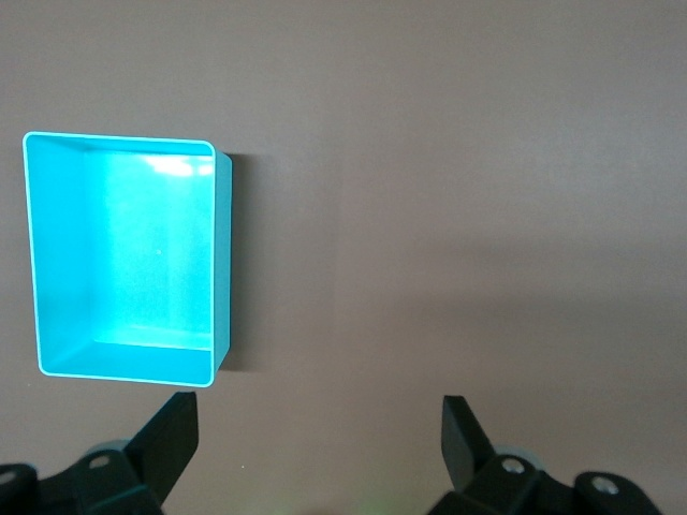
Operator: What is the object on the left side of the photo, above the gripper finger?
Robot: It is an empty, open-topped bright blue bin.
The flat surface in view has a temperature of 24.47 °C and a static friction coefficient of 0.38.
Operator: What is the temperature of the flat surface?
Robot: The temperature of the flat surface is 24.47 °C.
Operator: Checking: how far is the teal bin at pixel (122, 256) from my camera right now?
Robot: approx. 63.5 cm
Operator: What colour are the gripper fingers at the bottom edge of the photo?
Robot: Black
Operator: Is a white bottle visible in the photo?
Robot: No, there is no white bottle visible in the photo.
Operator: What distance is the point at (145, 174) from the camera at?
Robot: approx. 61.3 cm
